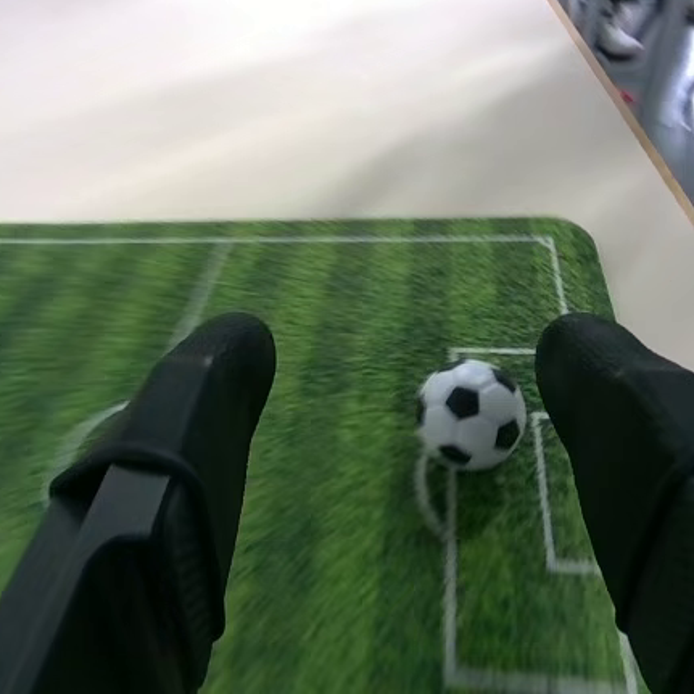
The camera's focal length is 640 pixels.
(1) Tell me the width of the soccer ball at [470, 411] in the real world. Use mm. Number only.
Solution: 24
